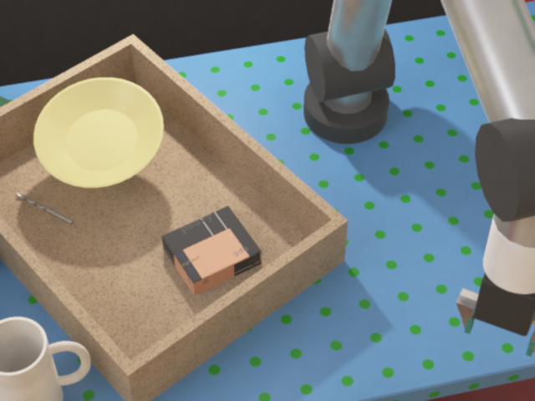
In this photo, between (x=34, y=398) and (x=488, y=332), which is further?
(x=488, y=332)

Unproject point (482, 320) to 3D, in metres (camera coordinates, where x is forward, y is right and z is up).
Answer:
(1.014, 0.197, -0.110)

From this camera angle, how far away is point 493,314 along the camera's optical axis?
1.003 metres

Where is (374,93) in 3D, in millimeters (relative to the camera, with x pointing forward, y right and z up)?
(1403, 135, 135)

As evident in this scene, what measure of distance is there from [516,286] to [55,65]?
92.8 cm

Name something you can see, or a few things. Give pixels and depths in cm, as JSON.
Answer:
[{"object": "box", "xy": [211, 250], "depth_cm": 125.6}, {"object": "mug", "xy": [40, 375], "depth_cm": 108.9}]

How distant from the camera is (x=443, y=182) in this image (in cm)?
135.6

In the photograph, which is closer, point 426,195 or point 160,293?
point 160,293

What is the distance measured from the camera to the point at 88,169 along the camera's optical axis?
1.301m

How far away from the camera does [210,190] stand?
1346 mm

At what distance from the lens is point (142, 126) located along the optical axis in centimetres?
132.1

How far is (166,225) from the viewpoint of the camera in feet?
4.302

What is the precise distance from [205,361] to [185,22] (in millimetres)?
642

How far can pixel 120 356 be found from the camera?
1115 millimetres

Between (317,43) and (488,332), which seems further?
(317,43)

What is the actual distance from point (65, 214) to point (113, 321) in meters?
0.167

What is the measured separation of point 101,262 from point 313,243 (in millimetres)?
254

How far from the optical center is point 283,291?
122.3cm
